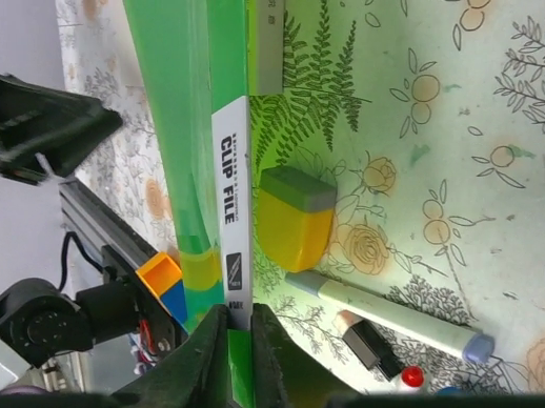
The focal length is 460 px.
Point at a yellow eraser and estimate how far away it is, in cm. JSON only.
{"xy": [296, 199], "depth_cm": 23.9}
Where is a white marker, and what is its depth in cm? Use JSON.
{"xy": [466, 344], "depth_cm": 18.9}
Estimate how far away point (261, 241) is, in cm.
27.3
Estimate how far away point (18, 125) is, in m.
0.336
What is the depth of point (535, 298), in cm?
17.2
